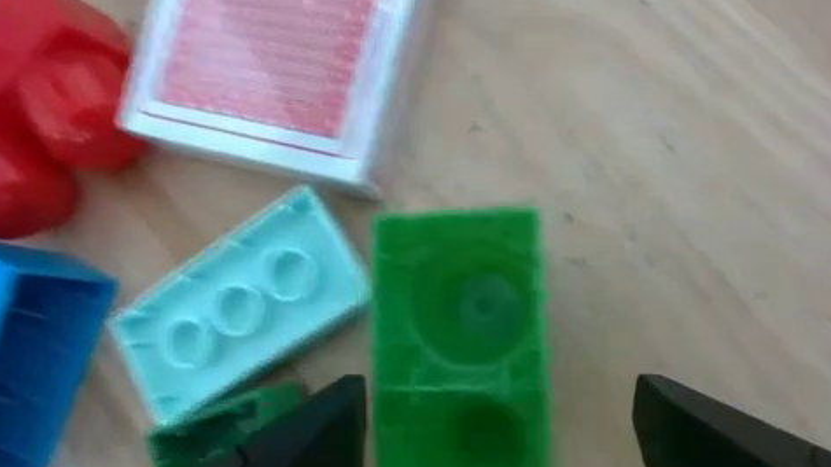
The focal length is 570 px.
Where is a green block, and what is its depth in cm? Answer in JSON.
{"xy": [460, 350], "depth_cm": 10.1}
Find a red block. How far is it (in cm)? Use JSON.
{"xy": [0, 98], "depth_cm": 13.6}
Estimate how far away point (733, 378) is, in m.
0.123
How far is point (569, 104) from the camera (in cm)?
13.4
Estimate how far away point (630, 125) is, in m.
0.131
